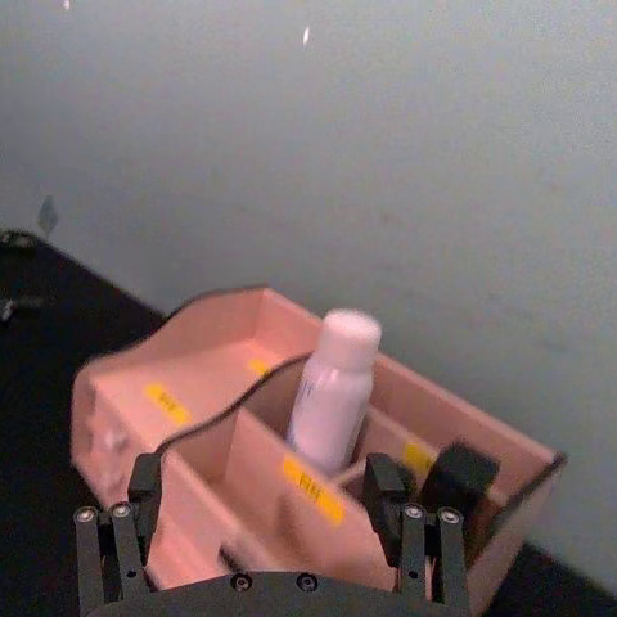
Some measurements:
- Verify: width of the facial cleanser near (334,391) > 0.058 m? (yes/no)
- No
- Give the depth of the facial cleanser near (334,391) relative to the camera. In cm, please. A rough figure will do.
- Around 30 cm.
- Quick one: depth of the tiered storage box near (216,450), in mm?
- Depth: 351 mm.
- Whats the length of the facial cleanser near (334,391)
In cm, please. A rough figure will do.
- around 10 cm
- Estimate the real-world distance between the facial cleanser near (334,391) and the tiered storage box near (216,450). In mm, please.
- Close to 103 mm.
